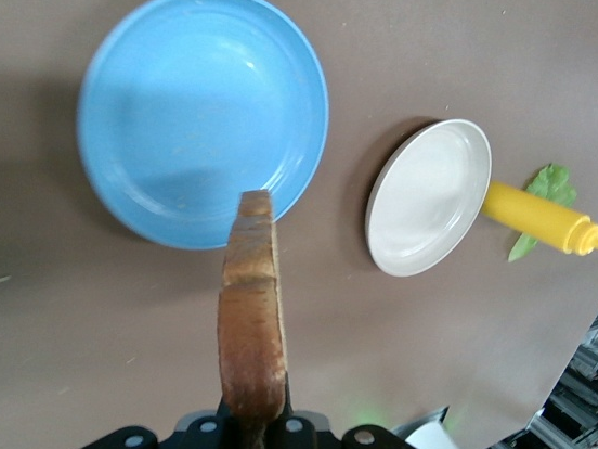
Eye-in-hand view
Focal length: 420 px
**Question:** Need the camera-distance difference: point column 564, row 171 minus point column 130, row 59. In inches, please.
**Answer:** Point column 564, row 171 is 16.0 inches farther back.

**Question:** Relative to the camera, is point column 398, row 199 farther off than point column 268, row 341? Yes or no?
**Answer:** Yes

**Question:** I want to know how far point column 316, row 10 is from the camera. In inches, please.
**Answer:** Point column 316, row 10 sits about 14.0 inches away.

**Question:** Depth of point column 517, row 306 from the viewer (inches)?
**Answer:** Maybe 33.8 inches.

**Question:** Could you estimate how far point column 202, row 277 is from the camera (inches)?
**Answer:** Close to 16.0 inches.

